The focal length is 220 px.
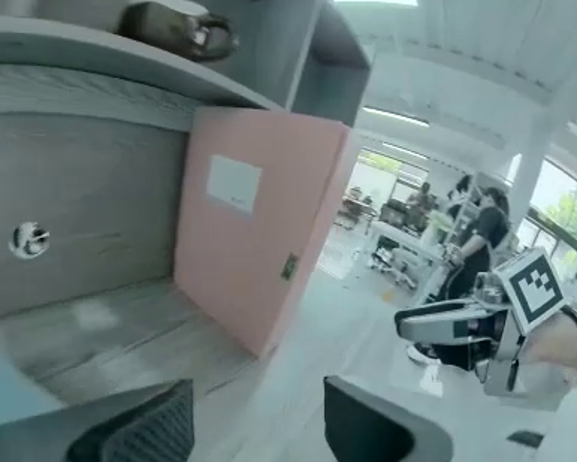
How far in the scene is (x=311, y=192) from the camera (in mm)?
235

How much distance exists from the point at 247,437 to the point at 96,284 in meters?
0.335

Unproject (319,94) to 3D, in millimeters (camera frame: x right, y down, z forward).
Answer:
(83, -345, 548)

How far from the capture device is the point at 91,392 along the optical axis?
15.4cm

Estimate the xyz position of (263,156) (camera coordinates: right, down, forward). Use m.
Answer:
(-0.027, -0.087, 0.258)

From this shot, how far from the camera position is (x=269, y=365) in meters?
0.299

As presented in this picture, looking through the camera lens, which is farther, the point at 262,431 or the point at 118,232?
the point at 118,232

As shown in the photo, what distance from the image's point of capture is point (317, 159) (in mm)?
228

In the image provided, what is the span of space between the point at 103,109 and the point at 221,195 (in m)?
0.192

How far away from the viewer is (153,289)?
364 mm

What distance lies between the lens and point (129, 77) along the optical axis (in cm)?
20.2

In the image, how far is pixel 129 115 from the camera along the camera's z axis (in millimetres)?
246

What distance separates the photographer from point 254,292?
293 mm

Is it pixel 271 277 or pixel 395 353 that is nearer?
pixel 271 277

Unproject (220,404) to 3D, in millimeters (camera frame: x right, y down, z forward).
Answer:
(-78, 208, 213)

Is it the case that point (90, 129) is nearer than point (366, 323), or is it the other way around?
point (90, 129)

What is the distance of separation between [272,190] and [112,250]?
27.8cm

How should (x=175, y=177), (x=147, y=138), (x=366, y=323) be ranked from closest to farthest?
(x=147, y=138) → (x=175, y=177) → (x=366, y=323)

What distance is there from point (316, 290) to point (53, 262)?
55.7cm

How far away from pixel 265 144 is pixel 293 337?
317 mm

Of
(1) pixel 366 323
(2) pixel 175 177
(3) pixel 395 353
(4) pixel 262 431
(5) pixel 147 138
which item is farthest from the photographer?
(1) pixel 366 323

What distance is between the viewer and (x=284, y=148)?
24.4 centimetres

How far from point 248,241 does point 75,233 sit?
25.7cm
